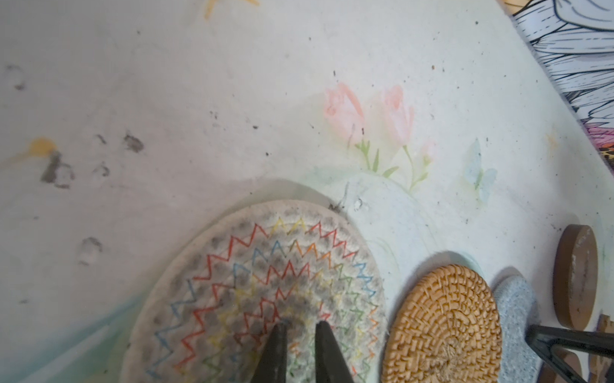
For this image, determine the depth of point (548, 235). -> 26 cm
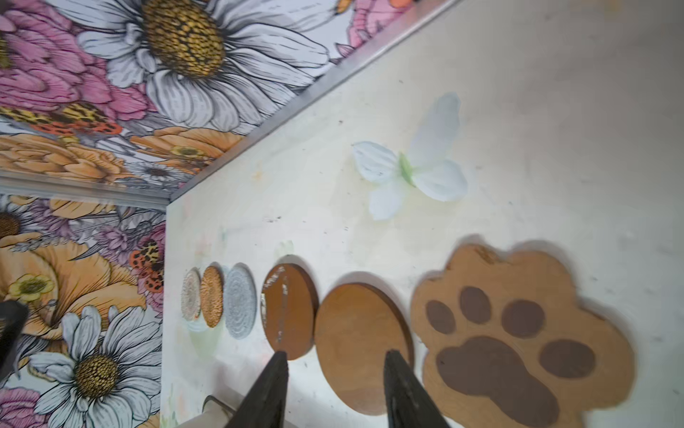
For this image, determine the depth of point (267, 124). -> 40 cm
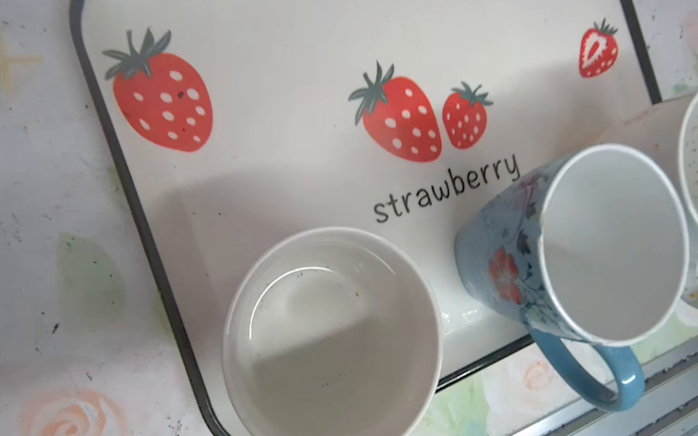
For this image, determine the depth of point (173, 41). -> 26 cm
